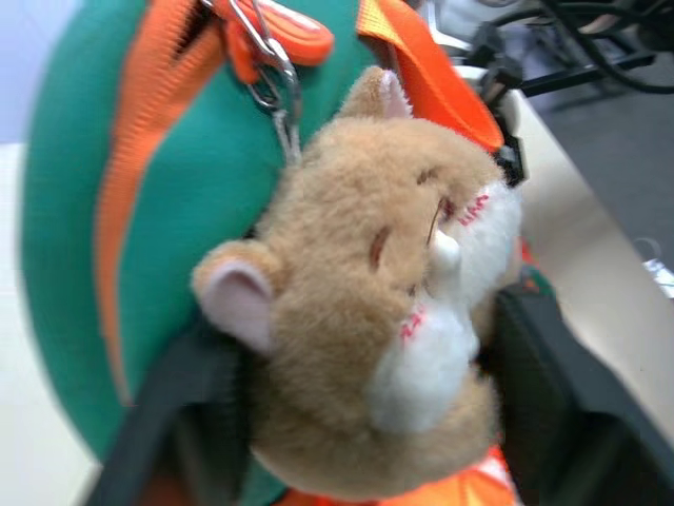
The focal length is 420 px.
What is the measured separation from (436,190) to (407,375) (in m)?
0.034

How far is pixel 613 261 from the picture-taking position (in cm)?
31.2

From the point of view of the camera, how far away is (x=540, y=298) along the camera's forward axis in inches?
3.04

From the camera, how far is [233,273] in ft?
0.205

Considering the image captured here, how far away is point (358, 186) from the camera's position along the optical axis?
0.231 ft

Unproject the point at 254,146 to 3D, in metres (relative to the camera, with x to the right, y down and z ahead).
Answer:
(-0.015, -0.020, 0.077)

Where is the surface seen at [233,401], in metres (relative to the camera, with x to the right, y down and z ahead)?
(-0.015, 0.021, 0.061)

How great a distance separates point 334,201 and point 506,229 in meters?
0.037

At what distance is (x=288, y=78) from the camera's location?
77 mm

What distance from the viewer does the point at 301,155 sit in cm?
7.9

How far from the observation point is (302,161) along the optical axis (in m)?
0.078

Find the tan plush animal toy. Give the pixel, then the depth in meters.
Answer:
[389, 317], 0.066 meters

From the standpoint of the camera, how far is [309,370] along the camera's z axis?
65 millimetres

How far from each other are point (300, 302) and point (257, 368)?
14 millimetres
